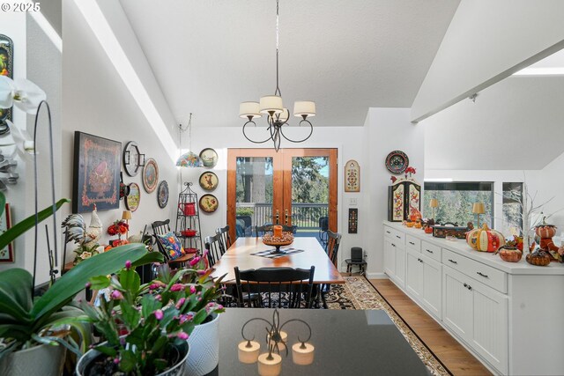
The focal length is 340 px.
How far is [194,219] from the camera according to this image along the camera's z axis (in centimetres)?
589

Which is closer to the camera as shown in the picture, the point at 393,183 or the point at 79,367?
the point at 79,367

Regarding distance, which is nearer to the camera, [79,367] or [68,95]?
[79,367]

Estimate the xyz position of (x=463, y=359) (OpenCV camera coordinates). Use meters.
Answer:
(1.50, 1.42, 2.78)

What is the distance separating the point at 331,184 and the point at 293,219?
0.93 m

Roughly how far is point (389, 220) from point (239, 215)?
101 inches

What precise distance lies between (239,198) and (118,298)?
537 centimetres

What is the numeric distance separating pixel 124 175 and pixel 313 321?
3275 mm

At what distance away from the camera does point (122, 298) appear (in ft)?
2.07

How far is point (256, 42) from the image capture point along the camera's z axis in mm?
4086

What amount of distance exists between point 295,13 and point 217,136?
2.80m

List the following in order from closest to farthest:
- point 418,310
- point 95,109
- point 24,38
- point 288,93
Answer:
point 24,38, point 95,109, point 418,310, point 288,93

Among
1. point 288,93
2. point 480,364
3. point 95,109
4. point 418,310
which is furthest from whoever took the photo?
point 288,93

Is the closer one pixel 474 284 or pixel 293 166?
pixel 474 284

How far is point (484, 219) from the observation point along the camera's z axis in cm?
644

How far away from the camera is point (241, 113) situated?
117 inches

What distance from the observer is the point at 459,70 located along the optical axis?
144 inches

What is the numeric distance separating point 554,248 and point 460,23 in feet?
8.24

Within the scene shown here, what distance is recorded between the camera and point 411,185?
16.4 feet

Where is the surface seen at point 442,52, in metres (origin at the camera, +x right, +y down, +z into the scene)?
(1.92, -1.62, 4.02)

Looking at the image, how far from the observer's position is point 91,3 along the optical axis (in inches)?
122

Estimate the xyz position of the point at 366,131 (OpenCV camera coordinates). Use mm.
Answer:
(1400, -938, 5594)

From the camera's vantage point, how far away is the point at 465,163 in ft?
20.1
